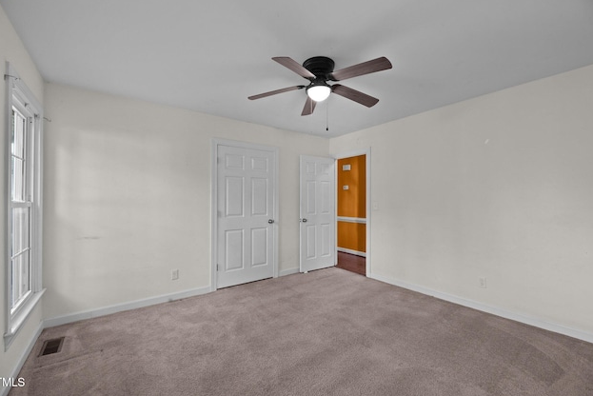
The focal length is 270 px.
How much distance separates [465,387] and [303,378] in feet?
3.65

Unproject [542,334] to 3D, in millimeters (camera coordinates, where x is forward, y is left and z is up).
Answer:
(2573, -2308, -1284)

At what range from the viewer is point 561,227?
261 centimetres

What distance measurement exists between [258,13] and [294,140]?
294 centimetres

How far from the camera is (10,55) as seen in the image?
75.3 inches

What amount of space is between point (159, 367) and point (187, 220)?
1858mm

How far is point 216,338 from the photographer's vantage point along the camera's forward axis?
8.32 feet

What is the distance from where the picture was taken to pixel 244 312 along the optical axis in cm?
310

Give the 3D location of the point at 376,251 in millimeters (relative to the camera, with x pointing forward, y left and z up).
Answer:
(4355, -1268, -853)

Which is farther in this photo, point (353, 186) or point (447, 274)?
point (353, 186)

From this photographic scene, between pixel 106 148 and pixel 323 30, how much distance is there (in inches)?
105

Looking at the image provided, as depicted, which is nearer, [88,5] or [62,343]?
[88,5]

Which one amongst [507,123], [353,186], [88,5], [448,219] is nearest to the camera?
[88,5]

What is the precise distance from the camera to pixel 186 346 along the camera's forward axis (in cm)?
239

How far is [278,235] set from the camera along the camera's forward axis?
14.7ft

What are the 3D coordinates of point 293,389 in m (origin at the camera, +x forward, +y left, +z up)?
(1.86, 0.02, -1.30)

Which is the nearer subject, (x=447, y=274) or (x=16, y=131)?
(x=16, y=131)

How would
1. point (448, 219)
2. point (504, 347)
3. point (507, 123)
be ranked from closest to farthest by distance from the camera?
point (504, 347) → point (507, 123) → point (448, 219)

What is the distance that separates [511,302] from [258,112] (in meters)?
3.69

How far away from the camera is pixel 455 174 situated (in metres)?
3.40

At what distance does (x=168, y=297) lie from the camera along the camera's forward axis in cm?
345

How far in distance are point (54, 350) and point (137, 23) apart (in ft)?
8.85

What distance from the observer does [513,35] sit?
199 cm
